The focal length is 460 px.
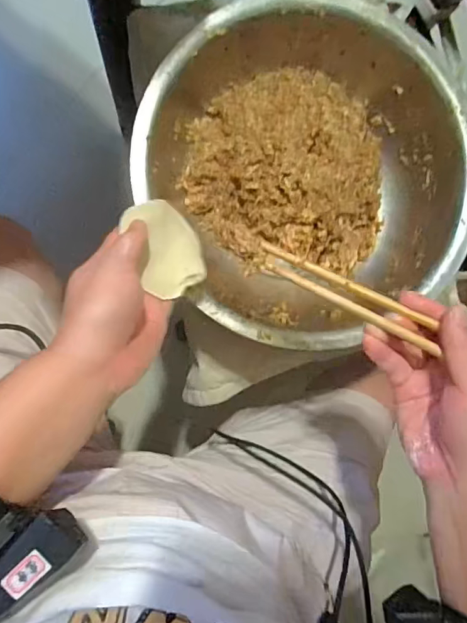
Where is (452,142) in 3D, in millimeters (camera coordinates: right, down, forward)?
(222, -171, 477)

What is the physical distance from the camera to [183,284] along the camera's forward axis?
37.7 cm

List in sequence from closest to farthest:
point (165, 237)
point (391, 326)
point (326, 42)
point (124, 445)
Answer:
1. point (391, 326)
2. point (165, 237)
3. point (326, 42)
4. point (124, 445)

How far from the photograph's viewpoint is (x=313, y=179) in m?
0.491

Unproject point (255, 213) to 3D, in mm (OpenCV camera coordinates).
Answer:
(24, -109, 514)

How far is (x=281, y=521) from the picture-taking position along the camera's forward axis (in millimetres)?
449

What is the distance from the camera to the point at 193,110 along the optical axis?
51.3 centimetres

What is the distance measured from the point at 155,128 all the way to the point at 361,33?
22.9 centimetres

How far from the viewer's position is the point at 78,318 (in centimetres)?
28.5

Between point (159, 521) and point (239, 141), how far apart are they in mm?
374

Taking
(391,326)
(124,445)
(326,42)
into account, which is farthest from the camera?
(124,445)

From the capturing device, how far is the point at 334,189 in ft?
1.627

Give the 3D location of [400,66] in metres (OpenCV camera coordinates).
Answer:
(0.171, -0.252, 0.481)

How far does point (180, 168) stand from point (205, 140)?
0.042 meters

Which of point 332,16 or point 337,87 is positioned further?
point 337,87

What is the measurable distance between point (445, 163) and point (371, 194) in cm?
7.7

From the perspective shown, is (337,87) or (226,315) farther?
(337,87)

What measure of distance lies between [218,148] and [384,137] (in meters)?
0.198

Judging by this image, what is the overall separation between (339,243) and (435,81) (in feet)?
0.599

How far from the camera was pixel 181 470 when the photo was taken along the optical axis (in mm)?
439

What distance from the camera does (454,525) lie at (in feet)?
1.006

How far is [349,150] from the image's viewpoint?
1.653 ft

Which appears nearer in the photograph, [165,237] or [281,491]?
[165,237]
